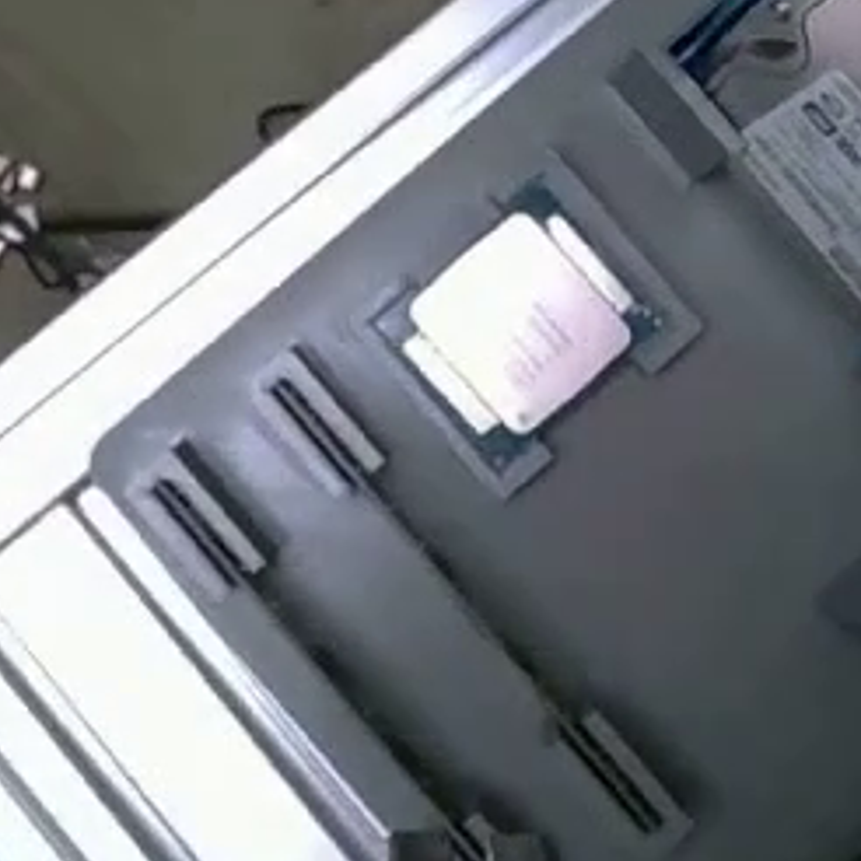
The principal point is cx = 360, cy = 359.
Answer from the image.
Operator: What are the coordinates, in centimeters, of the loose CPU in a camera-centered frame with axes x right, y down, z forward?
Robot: (3.8, -0.6, 32.4)
